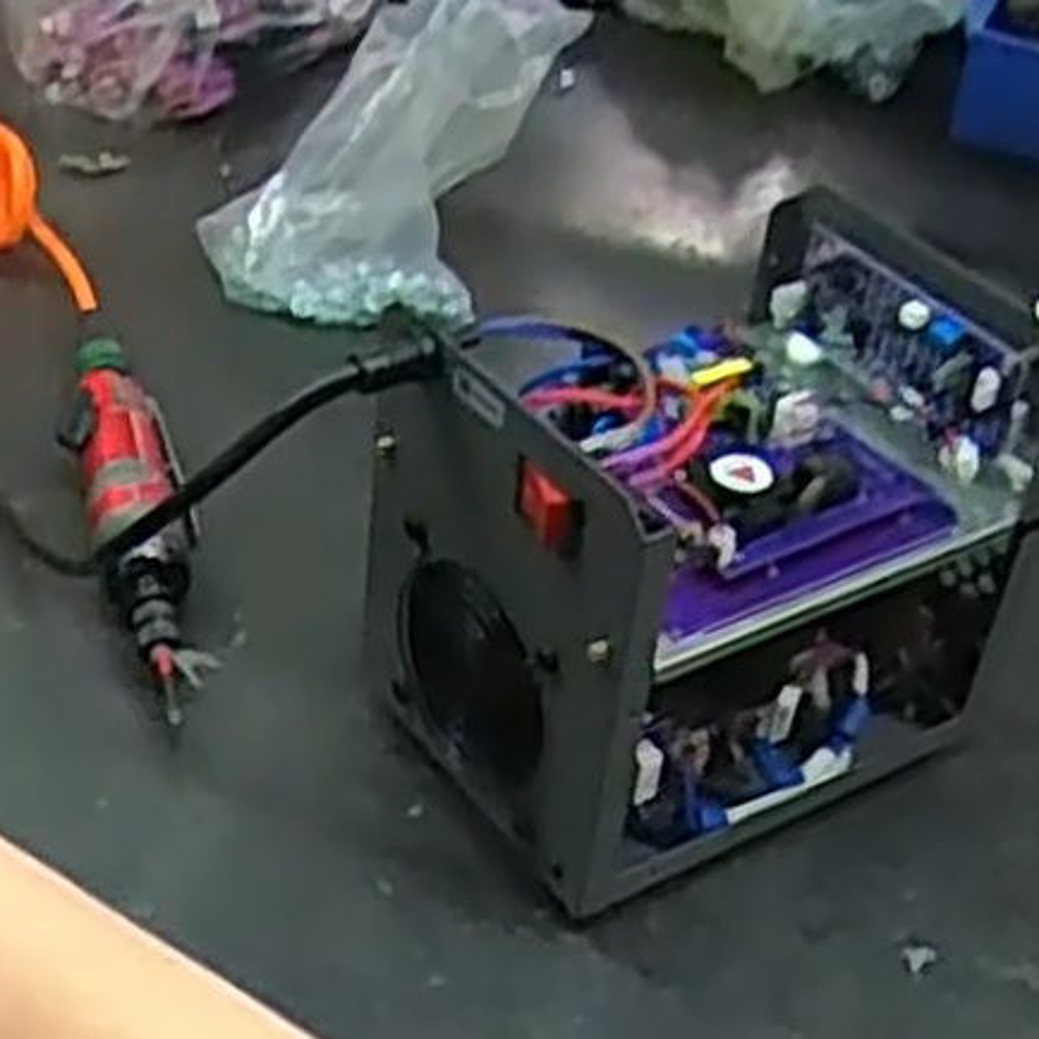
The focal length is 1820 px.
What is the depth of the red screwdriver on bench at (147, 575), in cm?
84.1
